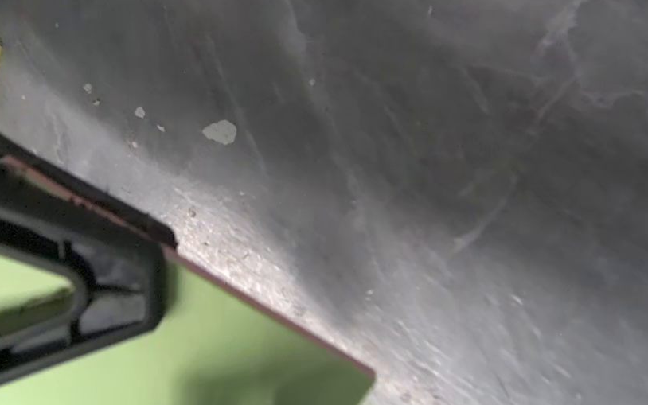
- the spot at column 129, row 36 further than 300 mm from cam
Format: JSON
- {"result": false}
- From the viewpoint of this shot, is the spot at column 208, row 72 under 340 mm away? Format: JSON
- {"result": true}
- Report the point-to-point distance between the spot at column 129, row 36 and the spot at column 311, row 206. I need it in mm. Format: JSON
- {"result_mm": 95}
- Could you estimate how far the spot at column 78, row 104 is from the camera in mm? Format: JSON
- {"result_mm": 206}
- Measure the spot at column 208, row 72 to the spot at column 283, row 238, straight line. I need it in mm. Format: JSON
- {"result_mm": 63}
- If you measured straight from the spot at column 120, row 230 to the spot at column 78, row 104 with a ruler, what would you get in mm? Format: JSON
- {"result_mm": 146}
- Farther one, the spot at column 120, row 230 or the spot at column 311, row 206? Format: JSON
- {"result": "spot at column 311, row 206"}
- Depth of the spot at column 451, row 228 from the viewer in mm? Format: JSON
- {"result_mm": 181}
